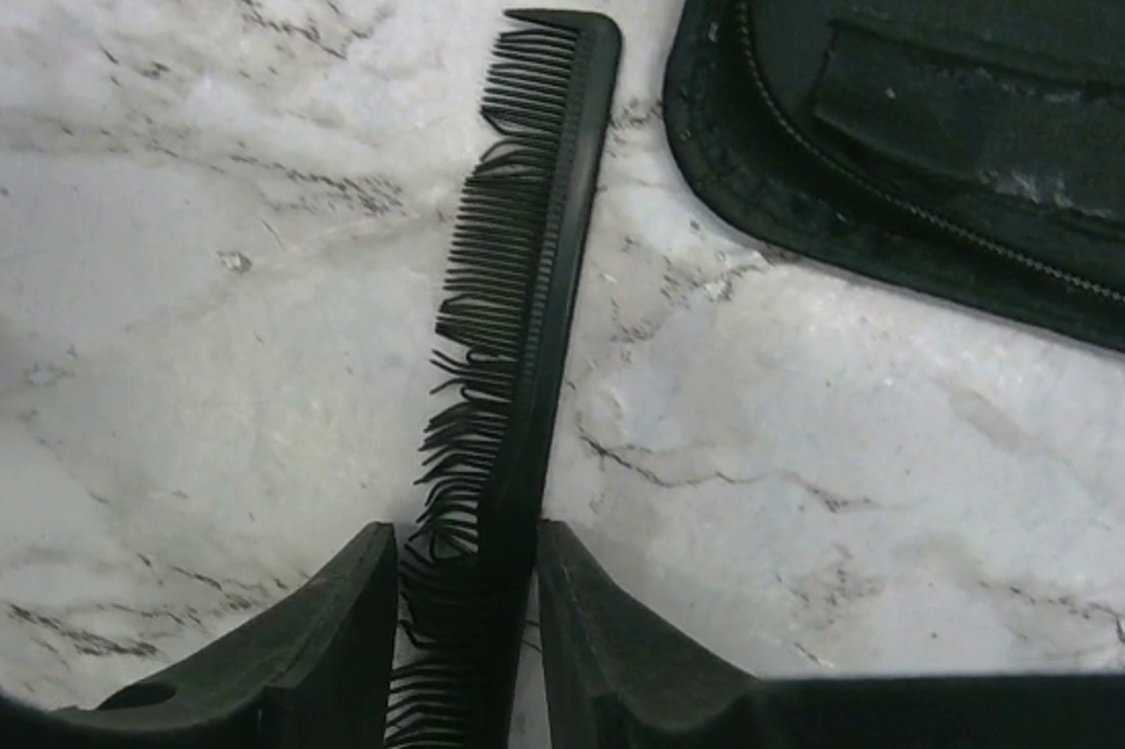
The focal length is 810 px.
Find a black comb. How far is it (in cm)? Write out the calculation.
Position in the image: (526, 200)
Endpoints: (423, 450), (547, 469)
Apparent span = sqrt((547 - 423)^2 + (469 - 450)^2) = 125 px
Actual span ≈ 2.3 cm
Depth = focal length * actual span / apparent span = 810 * 2.3 / 125 = 14.9 cm
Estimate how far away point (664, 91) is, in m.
0.132
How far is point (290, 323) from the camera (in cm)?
14.7
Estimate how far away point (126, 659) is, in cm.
16.1
